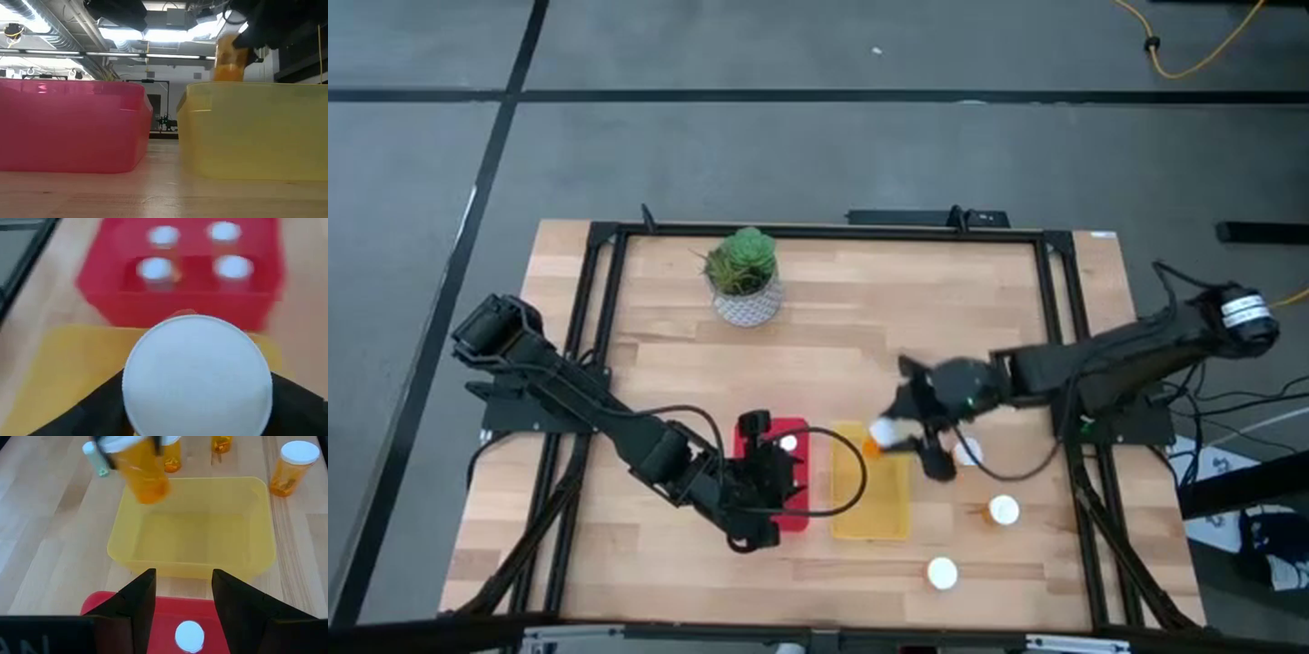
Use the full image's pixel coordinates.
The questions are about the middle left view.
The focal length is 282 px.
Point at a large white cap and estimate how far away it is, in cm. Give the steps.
Pixel: (197, 388)
Opposite edges: (122, 390), (272, 390)
Apparent size = 272 − 122 = 150 px
Actual size ≈ 4.5 cm
Depth = focal length × actual size ÷ apparent size = 282 × 4.5 ÷ 150 = 8.5 cm
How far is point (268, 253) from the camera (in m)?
0.27
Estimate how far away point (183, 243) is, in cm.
30.3
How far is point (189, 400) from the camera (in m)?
0.08
